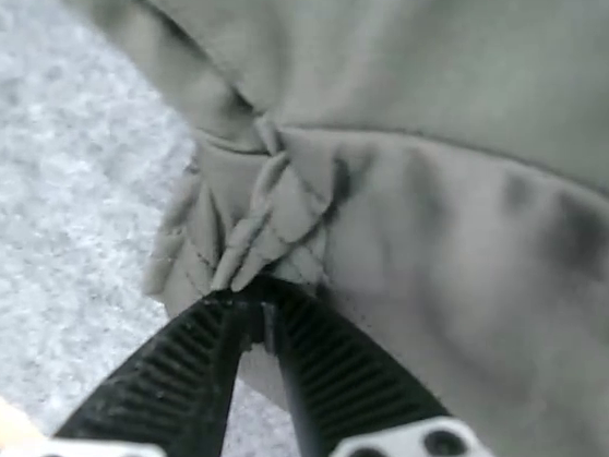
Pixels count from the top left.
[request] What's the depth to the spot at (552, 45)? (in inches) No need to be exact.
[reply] 4 inches
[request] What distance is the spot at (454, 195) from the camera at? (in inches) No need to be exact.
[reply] 4 inches
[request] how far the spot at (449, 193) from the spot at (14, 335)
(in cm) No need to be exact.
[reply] 12 centimetres
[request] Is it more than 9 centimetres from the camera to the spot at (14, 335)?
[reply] yes
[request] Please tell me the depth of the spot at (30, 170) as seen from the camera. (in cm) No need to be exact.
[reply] 11 centimetres
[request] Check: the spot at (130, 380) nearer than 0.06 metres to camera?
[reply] no
